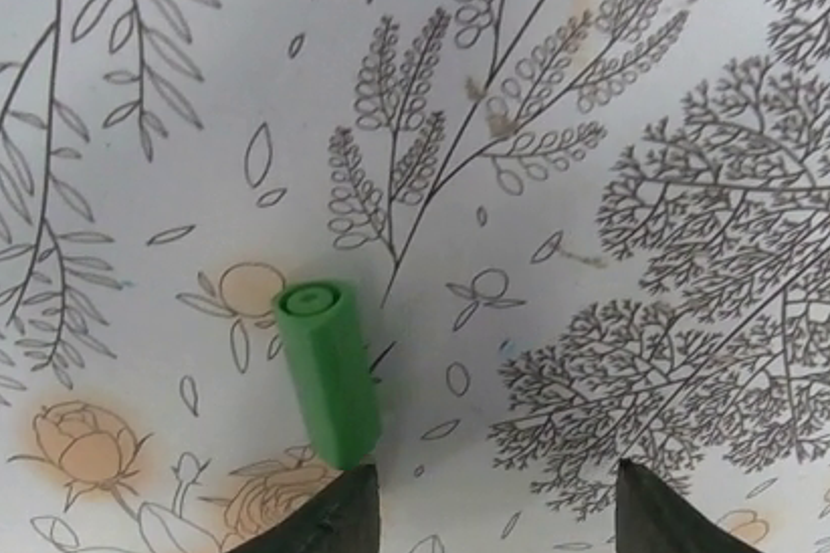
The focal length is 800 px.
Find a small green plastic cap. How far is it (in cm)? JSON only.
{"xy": [318, 321], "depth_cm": 11.8}
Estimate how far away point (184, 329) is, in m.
0.12
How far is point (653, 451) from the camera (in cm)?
15.8
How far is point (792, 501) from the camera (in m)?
0.17
